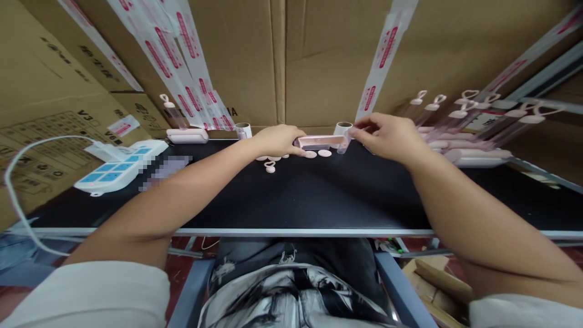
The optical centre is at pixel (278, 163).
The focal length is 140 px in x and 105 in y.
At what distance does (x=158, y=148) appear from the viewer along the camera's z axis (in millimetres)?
455

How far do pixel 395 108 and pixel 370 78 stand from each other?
0.495 ft

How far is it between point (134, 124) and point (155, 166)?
197 millimetres

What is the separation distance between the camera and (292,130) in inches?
11.19

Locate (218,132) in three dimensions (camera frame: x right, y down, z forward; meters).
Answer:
(-0.213, -0.145, 0.511)

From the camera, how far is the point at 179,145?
50.4 centimetres

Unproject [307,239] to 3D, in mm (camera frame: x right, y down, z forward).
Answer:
(91, 321, 459)

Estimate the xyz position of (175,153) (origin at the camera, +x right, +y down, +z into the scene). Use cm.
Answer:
(-37.2, -4.7, 51.9)

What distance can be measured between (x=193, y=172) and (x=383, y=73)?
51.9cm

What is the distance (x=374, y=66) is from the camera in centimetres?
35.0

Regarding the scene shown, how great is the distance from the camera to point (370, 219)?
27.5 cm

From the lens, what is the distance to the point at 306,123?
492 mm

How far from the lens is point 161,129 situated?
49.4 cm

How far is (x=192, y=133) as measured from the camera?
468 millimetres

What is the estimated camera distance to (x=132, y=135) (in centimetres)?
46.7

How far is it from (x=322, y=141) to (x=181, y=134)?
0.447 meters

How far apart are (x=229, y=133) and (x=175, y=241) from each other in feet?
3.419
